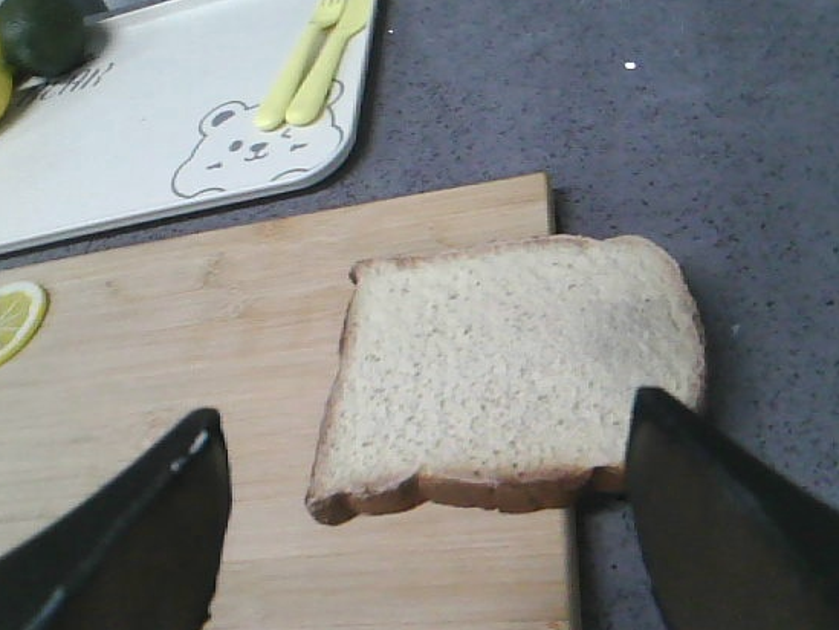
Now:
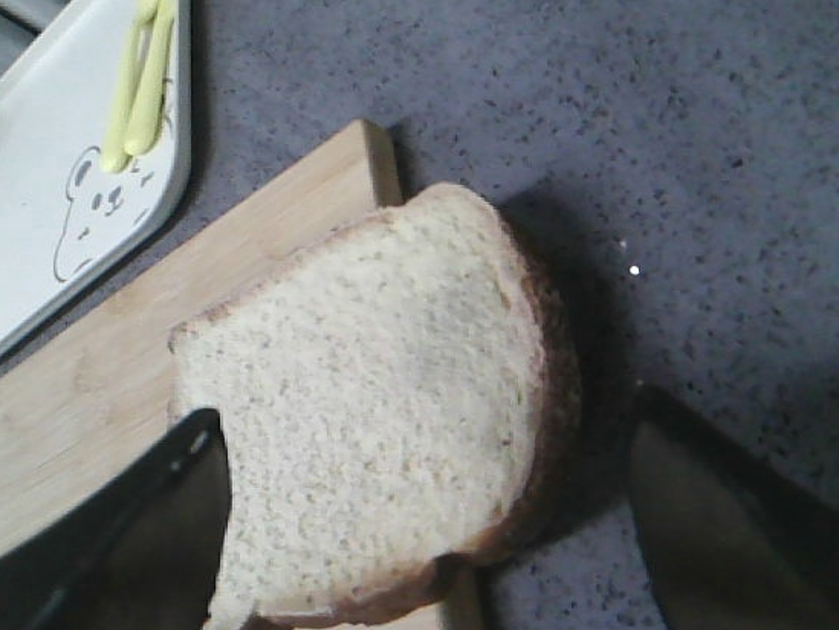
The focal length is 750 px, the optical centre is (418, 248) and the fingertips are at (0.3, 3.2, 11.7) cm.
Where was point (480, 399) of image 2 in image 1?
[646, 379]
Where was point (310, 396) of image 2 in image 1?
[493, 342]
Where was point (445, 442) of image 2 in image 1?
[613, 398]
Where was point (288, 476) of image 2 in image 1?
[464, 389]
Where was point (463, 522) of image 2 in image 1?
[621, 451]
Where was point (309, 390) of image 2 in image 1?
[492, 337]
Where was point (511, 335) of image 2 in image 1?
[678, 346]
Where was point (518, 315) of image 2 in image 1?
[687, 336]
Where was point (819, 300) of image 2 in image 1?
out of view
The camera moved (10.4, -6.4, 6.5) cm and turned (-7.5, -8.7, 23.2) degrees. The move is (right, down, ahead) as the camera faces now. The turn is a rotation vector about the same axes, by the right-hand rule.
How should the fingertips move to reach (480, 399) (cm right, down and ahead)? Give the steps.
Match in image 1: (646, 379)
Lens distortion: small
Without the rotation = (646, 379) rotated by (7.5, 8.7, -23.2) degrees = (789, 158)
Shift in x = 789 - 480 = 309 px
Pixels from centre = 789 - 418 = 371 px
Depth = (focal length · move right - pixels from centre · move ahead) / shift = (750 · 10.4 - 371 · 6.5) / 309 = (7800 - 2411.5) / 309 = 5388.5 / 309 = 17.4 cm
Right of the camera = (x - centre x) · depth / focal length = (480 - 418) · 17.4 / 750 = 1.4 cm
Down from the camera = (y - centre y) · depth / focal length = (399 - 248) · 17.4 / 750 = 3.5 cm
Offset = (right, down, depth) - fingertips = (1.4, 3.5, 17.4) - (0.3, 3.2, 11.7) = (1.1, 0.3, 5.7) cm
Between the fingers? no
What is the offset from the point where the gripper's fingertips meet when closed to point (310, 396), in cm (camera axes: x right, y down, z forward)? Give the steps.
Match in image 1: (493, 342)
Lens distortion: small
Without the rotation = (493, 342) rotated by (7.5, 8.7, -23.2) degrees = (619, 186)
Shift in x = 619 - 310 = 309 px
Pixels from centre = 619 - 418 = 201 px
Depth = (focal length · move right - pixels from centre · move ahead) / shift = (750 · 10.4 - 201 · 6.5) / 309 = (7800 - 1306.5) / 309 = 6493.5 / 309 = 21.0 cm
Right of the camera = (x - centre x) · depth / focal length = (310 - 418) · 21.0 / 750 = -3.0 cm
Down from the camera = (y - centre y) · depth / focal length = (396 - 248) · 21.0 / 750 = 4.1 cm
Offset = (right, down, depth) - fingertips = (-3.0, 4.1, 21.0) - (0.3, 3.2, 11.7) = (-3.3, 0.9, 9.3) cm
Between the fingers? no
